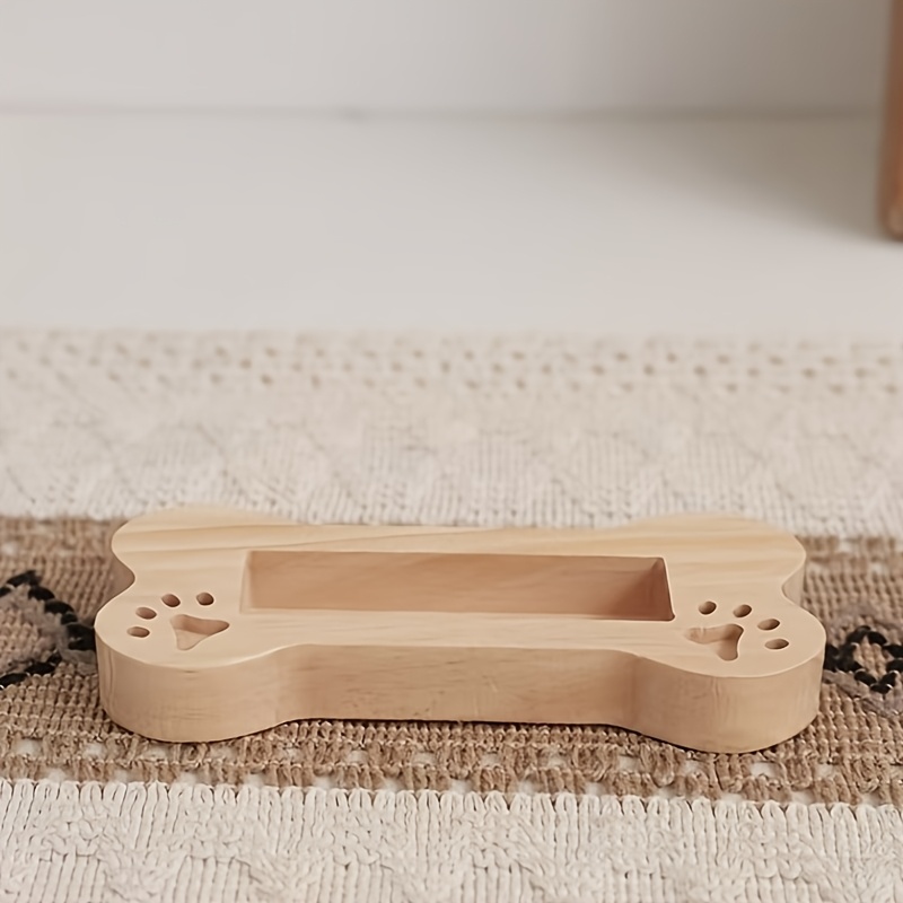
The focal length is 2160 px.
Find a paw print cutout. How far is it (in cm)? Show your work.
Position in the image: (178, 620)
Edges: (130, 627), (228, 622)
Span in the image = √((228 - 130)² + (627 - 622)²) = 98 px
Real span ≈ 2.4 cm
Distance from the camera = focal length × real span / span in the image = 2160 × 2.4 / 98 = 52.9 cm
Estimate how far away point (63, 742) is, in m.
0.51
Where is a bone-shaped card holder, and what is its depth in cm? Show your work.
Position in the image: (457, 628)
Edges: (96, 622), (824, 639)
Span in the image = √((824 - 96)² + (639 - 622)²) = 728 px
Real span ≈ 17.3 cm
Distance from the camera = focal length × real span / span in the image = 2160 × 17.3 / 728 = 51.3 cm
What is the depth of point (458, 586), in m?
0.54
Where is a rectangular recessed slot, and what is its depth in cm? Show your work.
Position in the image: (461, 584)
Edges: (247, 577), (667, 587)
Span in the image = √((667 - 247)² + (587 - 577)²) = 420 px
Real span ≈ 10.5 cm
Distance from the camera = focal length × real span / span in the image = 2160 × 10.5 / 420 = 54.0 cm
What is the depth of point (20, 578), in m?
0.57
